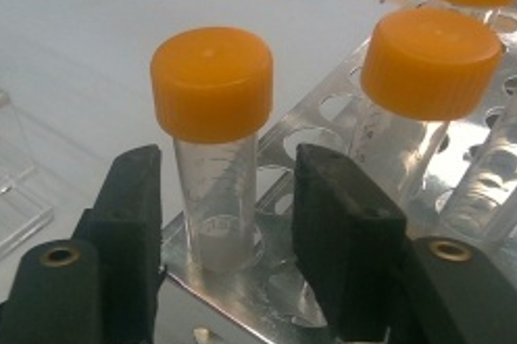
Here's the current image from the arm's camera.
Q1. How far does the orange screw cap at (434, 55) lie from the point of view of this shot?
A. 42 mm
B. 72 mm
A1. B.

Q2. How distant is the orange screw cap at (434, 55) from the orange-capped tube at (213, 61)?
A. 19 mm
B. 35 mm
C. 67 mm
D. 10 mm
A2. B.

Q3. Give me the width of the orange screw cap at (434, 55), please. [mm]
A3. 20 mm

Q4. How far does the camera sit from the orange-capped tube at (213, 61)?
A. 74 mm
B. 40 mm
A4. A.

